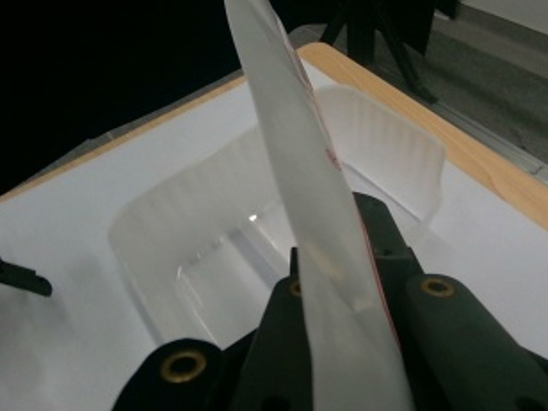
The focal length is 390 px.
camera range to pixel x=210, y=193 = 0.338m.
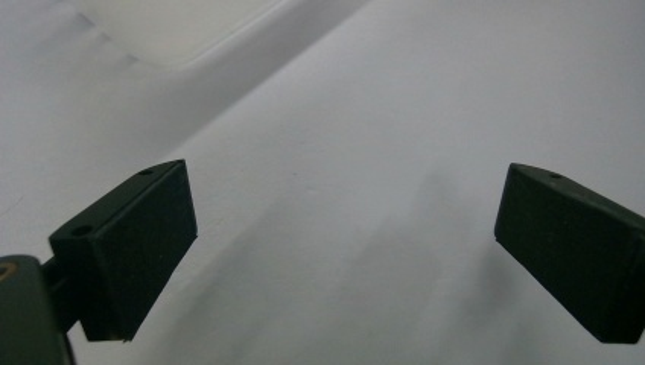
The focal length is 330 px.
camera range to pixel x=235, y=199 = 0.129m.
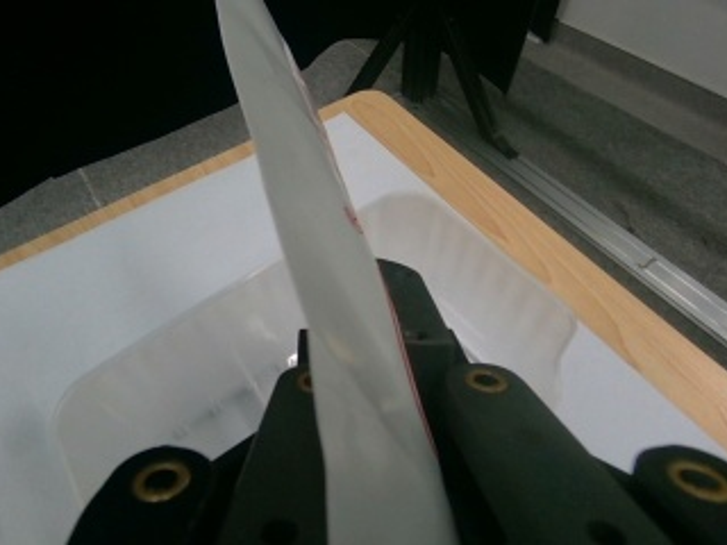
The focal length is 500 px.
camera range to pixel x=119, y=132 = 1.159m.
